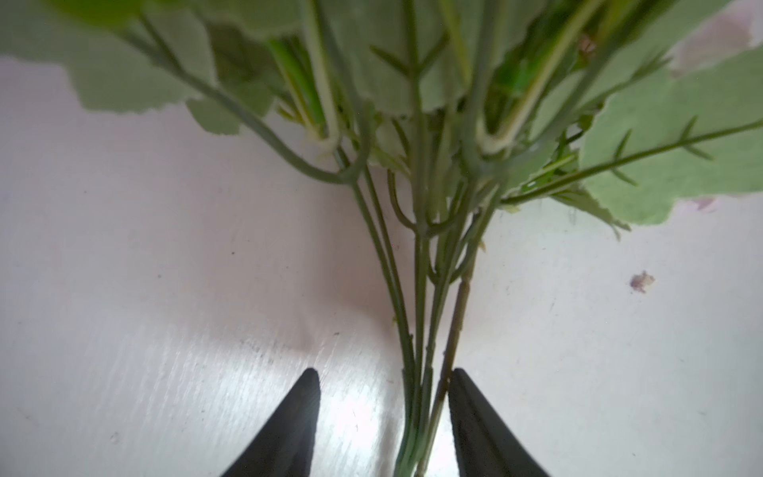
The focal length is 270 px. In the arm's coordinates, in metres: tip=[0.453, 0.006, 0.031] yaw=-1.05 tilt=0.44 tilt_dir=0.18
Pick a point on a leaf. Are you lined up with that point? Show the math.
Leaf: at (669, 110)
Going straight down, the gripper lands at: (375, 361)
Offset right in the image ≈ 0.076 m
Offset up in the image ≈ 0.084 m
Image right, in the arm's axes = (cos(yaw), sin(yaw)) = (cos(-1.05), sin(-1.05)) = (0.498, -0.867)
Image up, in the arm's axes = (-sin(yaw), cos(yaw)) = (0.867, 0.498)
Move = offset right · image right + offset up · image up = 0.076 · (0.498, -0.867) + 0.084 · (0.867, 0.498) = (0.111, -0.024) m
New position = tip + move = (0.453, 0.006) + (0.111, -0.024) = (0.564, -0.018) m
Length of the move = √(0.111² + (-0.024)²) = 0.114 m
Lined up (within 0.02 m)? 0.114 ≥ 0.02, so no
